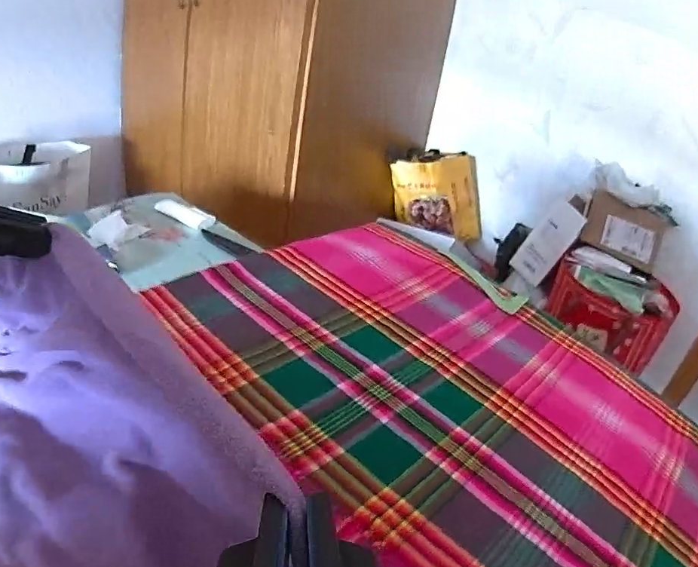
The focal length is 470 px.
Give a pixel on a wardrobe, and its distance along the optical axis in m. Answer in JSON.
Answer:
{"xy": [274, 41], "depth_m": 0.898}

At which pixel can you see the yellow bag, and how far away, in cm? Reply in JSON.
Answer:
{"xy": [436, 195], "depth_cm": 122.4}

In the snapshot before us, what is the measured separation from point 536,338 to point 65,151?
53.78 inches

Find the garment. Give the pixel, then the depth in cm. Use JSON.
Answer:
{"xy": [18, 470], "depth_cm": 18.1}

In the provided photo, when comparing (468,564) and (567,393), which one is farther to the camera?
(567,393)

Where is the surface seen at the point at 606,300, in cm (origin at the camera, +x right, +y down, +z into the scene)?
(55.0, 0.9, 88.7)

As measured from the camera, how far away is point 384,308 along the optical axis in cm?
39.4

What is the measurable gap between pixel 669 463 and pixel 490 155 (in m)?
1.11

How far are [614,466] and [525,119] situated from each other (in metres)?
1.10

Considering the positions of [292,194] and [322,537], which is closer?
[322,537]

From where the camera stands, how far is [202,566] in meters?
0.17

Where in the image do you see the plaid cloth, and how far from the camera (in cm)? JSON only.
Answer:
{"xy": [531, 410], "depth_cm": 31.6}

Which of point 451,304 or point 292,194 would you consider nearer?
point 451,304

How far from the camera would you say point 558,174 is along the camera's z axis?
1144mm

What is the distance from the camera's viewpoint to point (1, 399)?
216mm

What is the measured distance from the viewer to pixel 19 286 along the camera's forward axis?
208mm

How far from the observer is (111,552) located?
16.2 centimetres

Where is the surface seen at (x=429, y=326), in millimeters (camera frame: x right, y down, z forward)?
(67, 35, 384)

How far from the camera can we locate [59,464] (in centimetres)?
19.3

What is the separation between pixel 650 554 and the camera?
0.22 metres

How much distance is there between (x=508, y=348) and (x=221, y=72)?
0.96 meters
